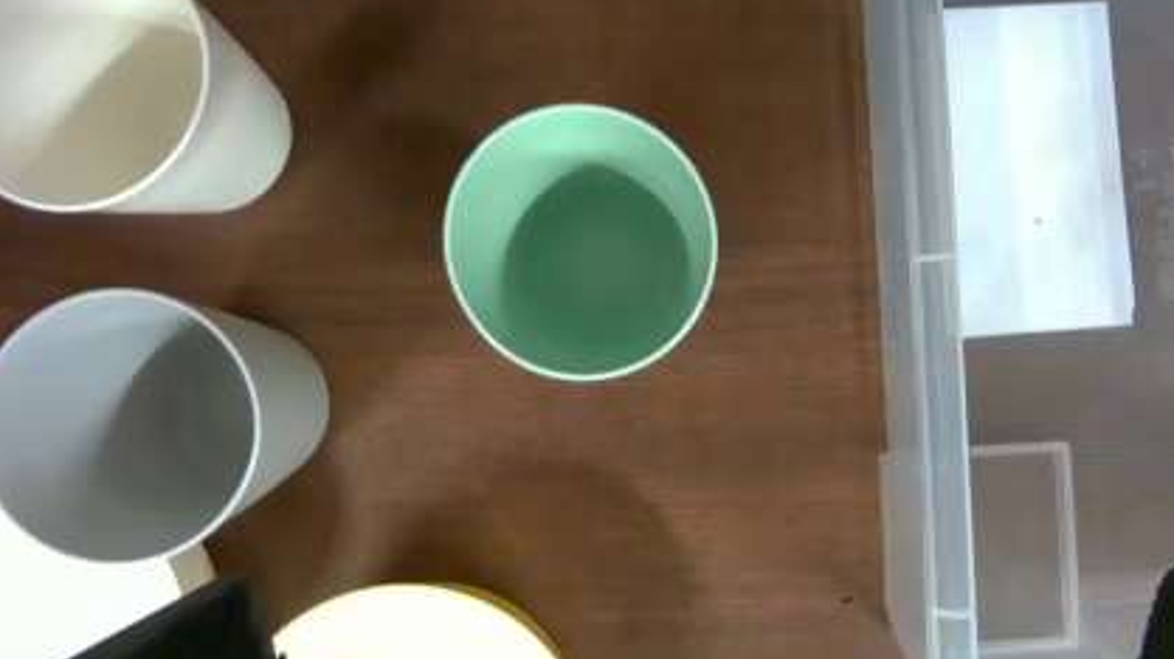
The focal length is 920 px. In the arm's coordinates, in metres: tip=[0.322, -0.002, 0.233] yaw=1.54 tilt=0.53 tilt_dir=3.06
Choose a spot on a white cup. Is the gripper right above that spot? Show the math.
White cup: pixel (108, 102)
Where the gripper would land: (696, 435)
Error right in the picture: about -0.203 m
Error up in the picture: about 0.115 m
Picture right, in the arm's axes = (cos(yaw), sin(yaw)) = (cos(1.54), sin(1.54)) = (0.031, 1.000)
Picture up, in the arm's axes = (-sin(yaw), cos(yaw)) = (-1.000, 0.031)
Move = error right * picture right + error up * picture up = -0.203 * (0.031, 1.000) + 0.115 * (-1.000, 0.031) = (-0.121, -0.199) m
Goal = tip + move = (0.322, -0.002) + (-0.121, -0.199) = (0.201, -0.201) m
Distance to move = sqrt((-0.121)^2 + (-0.199)^2) = 0.233 m
Lined up (within 0.02 m)? 0.233 >= 0.02, so no
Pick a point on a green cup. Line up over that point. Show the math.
Green cup: pixel (578, 223)
Where the gripper would land: (696, 435)
Error right in the picture: about -0.043 m
Error up in the picture: about 0.078 m
Picture right, in the arm's axes = (cos(yaw), sin(yaw)) = (cos(1.54), sin(1.54)) = (0.031, 1.000)
Picture up, in the arm's axes = (-sin(yaw), cos(yaw)) = (-1.000, 0.031)
Move = error right * picture right + error up * picture up = -0.043 * (0.031, 1.000) + 0.078 * (-1.000, 0.031) = (-0.079, -0.041) m
Goal = tip + move = (0.322, -0.002) + (-0.079, -0.041) = (0.243, -0.043) m
Distance to move = sqrt((-0.079)^2 + (-0.041)^2) = 0.089 m
Lined up before the move (within 0.02 m)? 0.089 >= 0.02, so no
